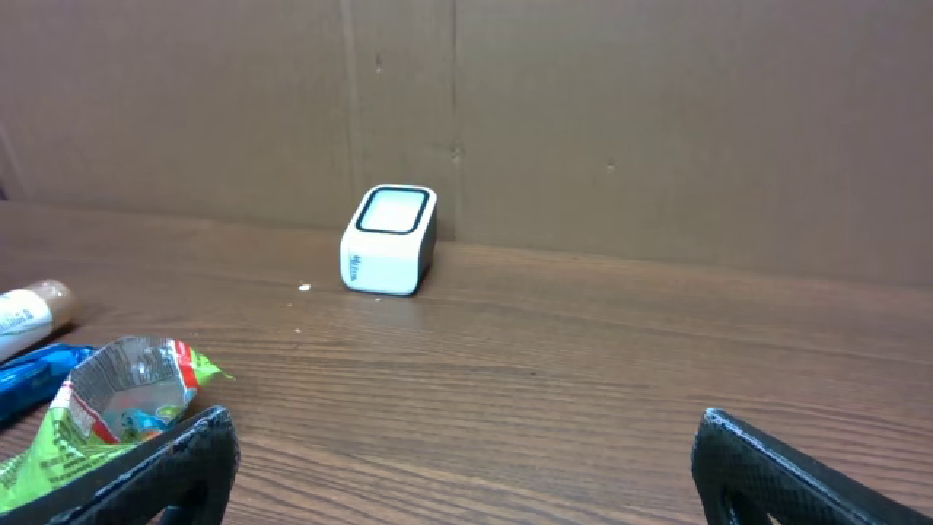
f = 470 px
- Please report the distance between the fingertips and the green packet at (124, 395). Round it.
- 31 cm
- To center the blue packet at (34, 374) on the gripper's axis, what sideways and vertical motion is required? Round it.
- 32 cm left; 15 cm down
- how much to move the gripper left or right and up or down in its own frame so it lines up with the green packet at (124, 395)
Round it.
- 22 cm left; 14 cm down
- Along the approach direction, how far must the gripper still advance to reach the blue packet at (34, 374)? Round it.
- 21 cm
